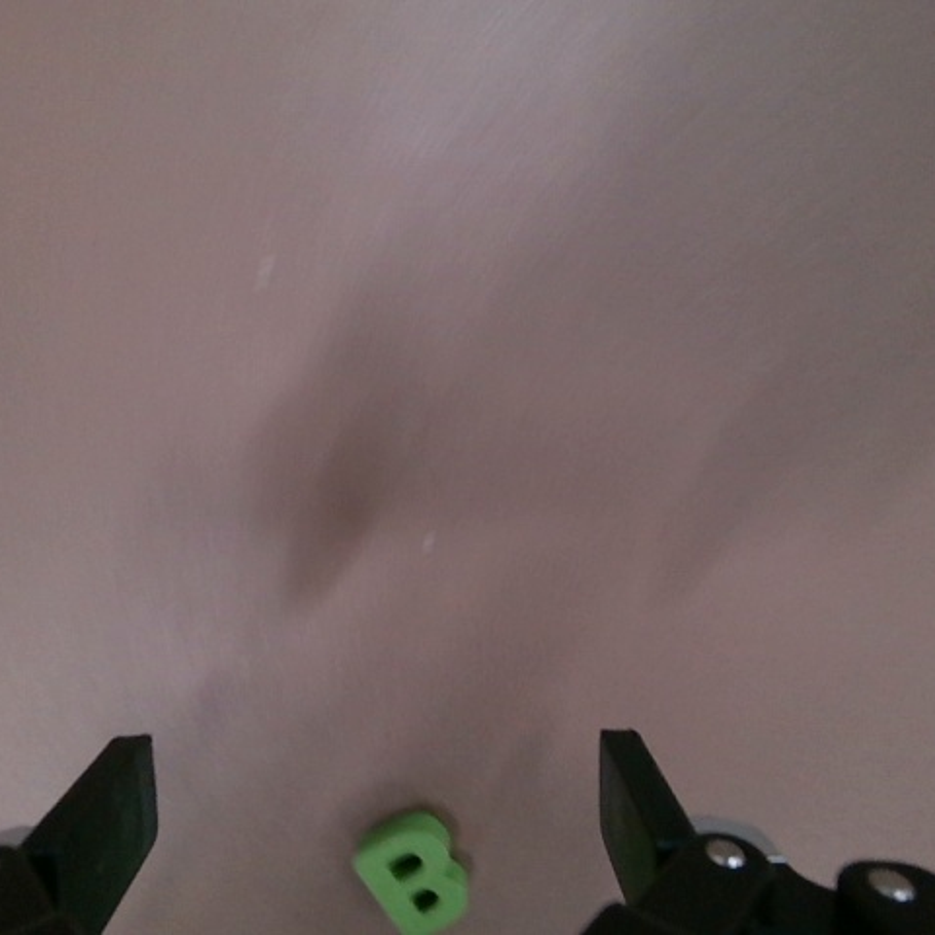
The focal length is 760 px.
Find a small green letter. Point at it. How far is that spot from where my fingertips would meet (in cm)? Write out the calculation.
Where the fingertips would meet: at (377, 745), depth ≈ 16.4 cm
Small green letter: at (408, 867), depth ≈ 20.3 cm
Ahead = object depth - fingertip depth = 20.3 - 16.4 = 3.9 cm
Right of the fingertips ≈ 0.6 cm
Down from the fingertips ≈ 4.8 cm
Distance = √(ahead² + right² + down²) = √(3.9² + 0.6² + 4.8²) = 6.2 cm
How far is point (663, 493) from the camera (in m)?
0.189
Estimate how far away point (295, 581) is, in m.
0.195
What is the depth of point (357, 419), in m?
0.187
